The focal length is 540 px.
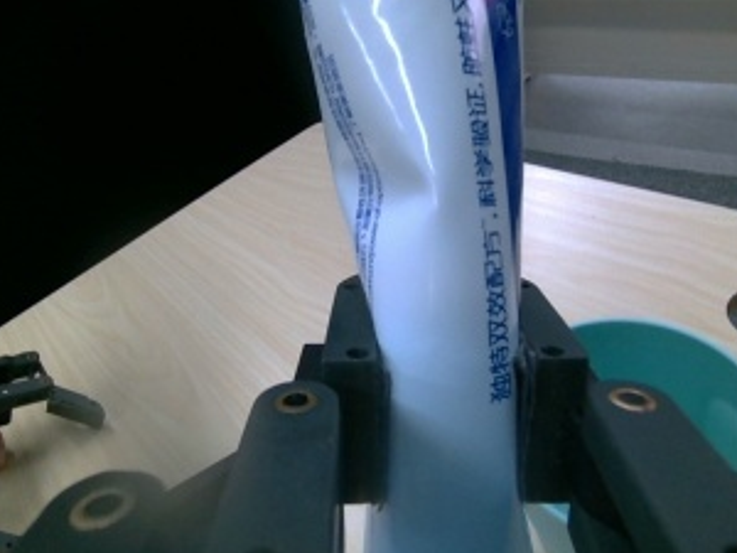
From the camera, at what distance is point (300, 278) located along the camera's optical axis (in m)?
0.46

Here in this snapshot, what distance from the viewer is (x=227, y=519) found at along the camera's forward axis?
0.166 feet

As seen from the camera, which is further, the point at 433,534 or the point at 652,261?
the point at 652,261

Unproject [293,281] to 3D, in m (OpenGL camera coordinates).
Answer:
(-0.063, -0.004, -0.457)

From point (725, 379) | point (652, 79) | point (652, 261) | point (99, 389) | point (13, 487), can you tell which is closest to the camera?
point (725, 379)

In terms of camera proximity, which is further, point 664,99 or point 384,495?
point 664,99

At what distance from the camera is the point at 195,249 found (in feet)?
1.81

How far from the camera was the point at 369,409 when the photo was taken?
7.3cm

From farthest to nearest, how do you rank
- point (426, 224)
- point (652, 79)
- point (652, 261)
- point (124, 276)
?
point (652, 79), point (124, 276), point (652, 261), point (426, 224)

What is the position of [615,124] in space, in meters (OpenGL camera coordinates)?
(0.734, 0.453, -1.563)

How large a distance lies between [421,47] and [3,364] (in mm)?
406

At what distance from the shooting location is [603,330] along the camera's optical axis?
0.20 meters

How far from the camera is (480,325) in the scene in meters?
0.07

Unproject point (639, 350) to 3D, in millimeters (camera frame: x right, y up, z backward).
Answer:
(103, -28, -199)

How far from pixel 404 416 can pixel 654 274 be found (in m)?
0.33

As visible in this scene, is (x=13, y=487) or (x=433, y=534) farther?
(x=13, y=487)

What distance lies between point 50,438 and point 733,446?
1.422 ft

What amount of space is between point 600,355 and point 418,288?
0.528 feet

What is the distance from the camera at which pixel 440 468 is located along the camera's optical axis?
7.2 centimetres

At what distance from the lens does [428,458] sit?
73 millimetres

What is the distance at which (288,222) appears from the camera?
53.2cm

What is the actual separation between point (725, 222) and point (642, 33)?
1211 millimetres

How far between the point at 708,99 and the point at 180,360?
1.44 meters
